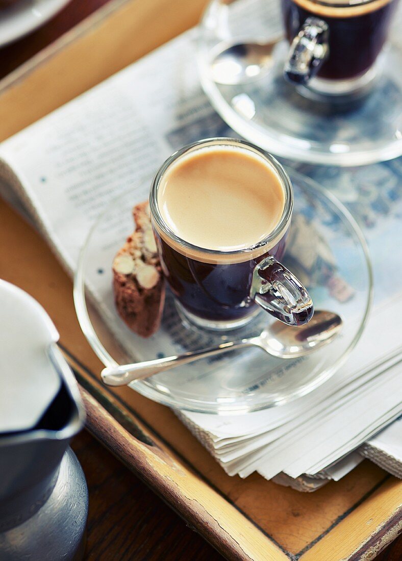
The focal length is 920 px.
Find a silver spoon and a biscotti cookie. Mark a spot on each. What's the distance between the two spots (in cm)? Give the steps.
Silver spoon: at (266, 340), depth: about 41.9 cm
Biscotti cookie: at (140, 278), depth: about 42.0 cm
Offset across the image: about 6.4 cm
Depth offset = 42.0 - 41.9 = 0.1 cm
Total distance = sqrt(offset across the image^2 + depth offset^2) = sqrt(6.4^2 + 0.1^2) = 6.4 cm
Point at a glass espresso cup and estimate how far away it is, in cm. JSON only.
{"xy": [229, 269], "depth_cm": 38.3}
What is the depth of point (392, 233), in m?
0.457
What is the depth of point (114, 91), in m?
0.498
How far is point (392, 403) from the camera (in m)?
0.405
